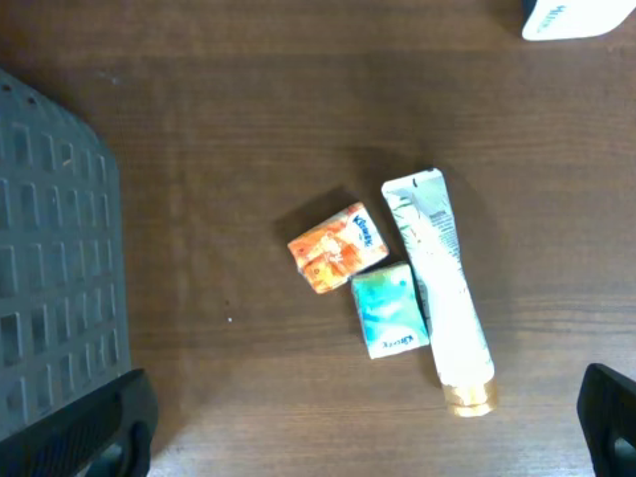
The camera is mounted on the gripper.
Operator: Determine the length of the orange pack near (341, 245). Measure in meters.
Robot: 0.08 meters
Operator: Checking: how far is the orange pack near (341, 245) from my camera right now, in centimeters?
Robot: 37 centimeters
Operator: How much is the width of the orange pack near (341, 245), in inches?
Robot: 2 inches
